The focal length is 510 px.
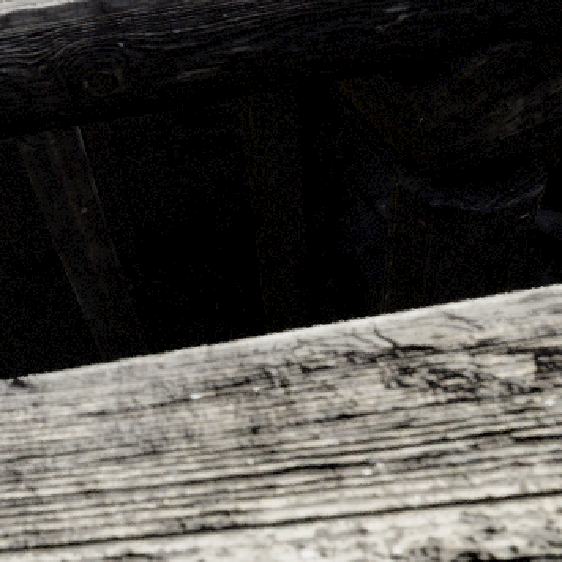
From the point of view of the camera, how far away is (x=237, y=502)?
0.46 meters

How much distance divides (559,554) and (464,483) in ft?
0.22

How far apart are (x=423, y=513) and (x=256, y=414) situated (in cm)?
15

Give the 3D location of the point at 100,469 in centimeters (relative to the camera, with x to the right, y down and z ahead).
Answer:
(-17, 17, 48)

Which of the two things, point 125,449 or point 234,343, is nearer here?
point 125,449

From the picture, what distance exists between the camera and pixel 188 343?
736cm

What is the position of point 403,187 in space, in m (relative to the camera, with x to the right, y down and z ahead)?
(0.48, -0.39, 2.11)

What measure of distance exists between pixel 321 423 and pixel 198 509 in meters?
0.13

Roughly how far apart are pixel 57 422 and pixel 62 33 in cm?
128

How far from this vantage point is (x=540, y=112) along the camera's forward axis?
1.91m

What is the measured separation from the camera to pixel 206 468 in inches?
18.8

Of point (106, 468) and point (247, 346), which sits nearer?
point (106, 468)

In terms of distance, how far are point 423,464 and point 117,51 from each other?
4.50 ft

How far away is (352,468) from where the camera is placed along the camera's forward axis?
1.56 ft

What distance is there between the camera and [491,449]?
49 cm

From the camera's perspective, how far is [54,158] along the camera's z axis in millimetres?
3949

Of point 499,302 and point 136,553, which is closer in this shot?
point 136,553

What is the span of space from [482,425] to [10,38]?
1523mm

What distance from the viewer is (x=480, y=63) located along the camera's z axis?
169cm

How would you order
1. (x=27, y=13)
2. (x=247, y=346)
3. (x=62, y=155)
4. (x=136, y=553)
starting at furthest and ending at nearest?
(x=62, y=155) → (x=27, y=13) → (x=247, y=346) → (x=136, y=553)

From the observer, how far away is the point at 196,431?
0.50m

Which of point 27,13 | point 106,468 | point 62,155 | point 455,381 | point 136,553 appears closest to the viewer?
point 136,553

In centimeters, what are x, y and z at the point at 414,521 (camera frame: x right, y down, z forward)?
(10, 18, 45)
